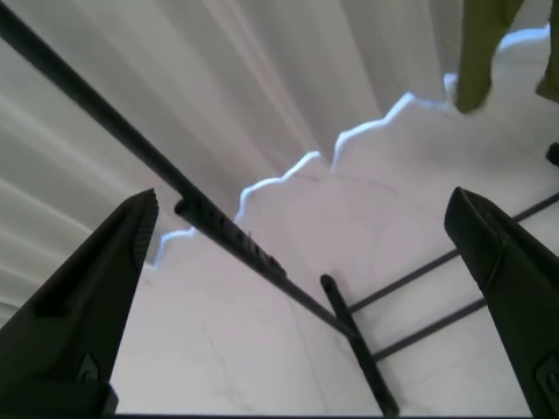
Q: What is the distance between the spot at (26,143) and the spot at (348,65), measured point to point?
A) 182.7 cm
B) 97.5 cm
C) 342.6 cm
D) 642.4 cm
A: B
Q: If I'm looking through this camera, how far away is the spot at (230,119)?
A) 444.6 cm
B) 120.8 cm
C) 231.8 cm
D) 853.0 cm
A: B
Q: How far away does the spot at (264,219) sit from the point where this was shot?
A) 29.7 cm
B) 64.4 cm
C) 139.8 cm
D) 13.7 cm
A: C
